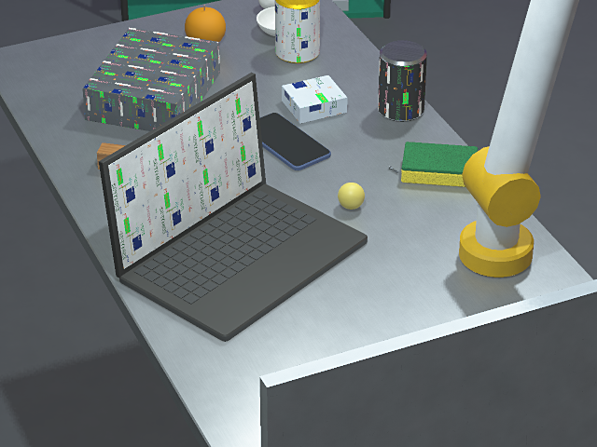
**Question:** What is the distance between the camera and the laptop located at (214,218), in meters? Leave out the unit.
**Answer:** 2.71

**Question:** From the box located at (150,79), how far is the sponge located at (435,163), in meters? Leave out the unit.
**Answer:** 0.48

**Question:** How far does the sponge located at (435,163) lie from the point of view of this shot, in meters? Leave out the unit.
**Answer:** 2.80

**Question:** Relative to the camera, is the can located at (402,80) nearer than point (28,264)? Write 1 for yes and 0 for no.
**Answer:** 1

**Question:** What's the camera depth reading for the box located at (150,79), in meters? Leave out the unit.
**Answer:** 2.93

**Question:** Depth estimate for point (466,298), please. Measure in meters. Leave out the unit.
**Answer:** 2.58

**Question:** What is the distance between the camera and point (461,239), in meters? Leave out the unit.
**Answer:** 2.63

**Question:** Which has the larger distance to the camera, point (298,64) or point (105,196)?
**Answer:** point (298,64)

